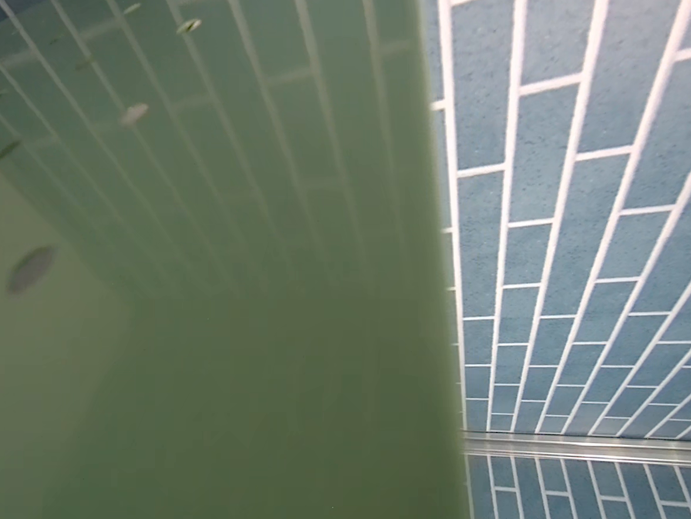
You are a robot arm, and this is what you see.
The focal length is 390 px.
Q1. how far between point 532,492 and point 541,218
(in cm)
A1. 60.7 cm

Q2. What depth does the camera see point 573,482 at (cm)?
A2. 76.7 cm

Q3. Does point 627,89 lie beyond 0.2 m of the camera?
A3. yes

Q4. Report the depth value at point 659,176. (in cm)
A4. 33.6 cm

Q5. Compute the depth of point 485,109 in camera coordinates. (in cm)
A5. 30.1 cm

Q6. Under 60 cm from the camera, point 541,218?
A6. yes

